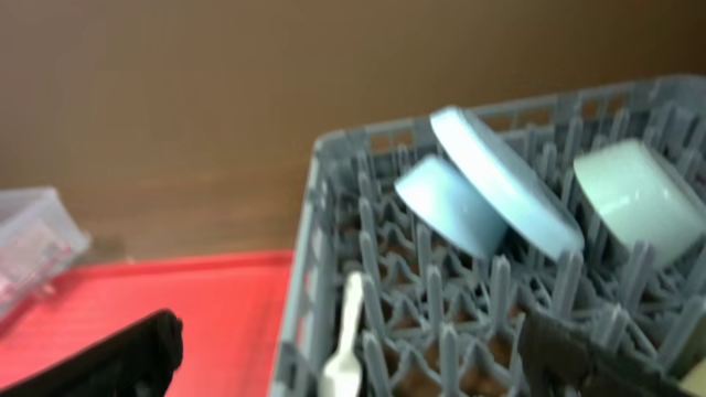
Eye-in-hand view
pixel <86, 267> observed depth (cm) ... 49.9
closer: pixel <444, 352> or pixel <342, 244> ... pixel <444, 352>
pixel <199, 68> camera distance (cm) ... 60.1
